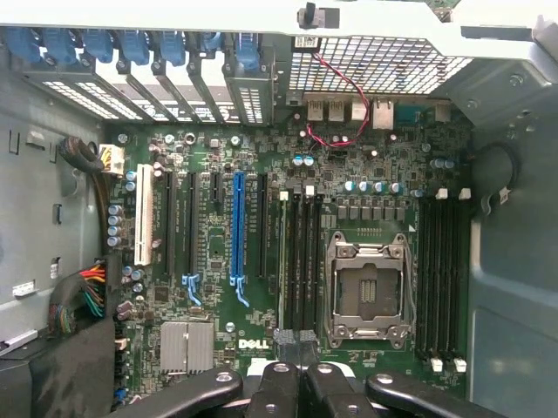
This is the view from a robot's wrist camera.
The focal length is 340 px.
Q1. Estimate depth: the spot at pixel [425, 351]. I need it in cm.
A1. 30.0cm

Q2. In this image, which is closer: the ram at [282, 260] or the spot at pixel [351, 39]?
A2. the spot at pixel [351, 39]

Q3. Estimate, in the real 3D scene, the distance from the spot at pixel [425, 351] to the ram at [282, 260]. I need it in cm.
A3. 14.9cm

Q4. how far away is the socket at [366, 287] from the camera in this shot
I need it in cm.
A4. 30.2cm

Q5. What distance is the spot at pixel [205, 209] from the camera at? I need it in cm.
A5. 30.3cm

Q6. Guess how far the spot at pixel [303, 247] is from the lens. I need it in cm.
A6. 30.2cm

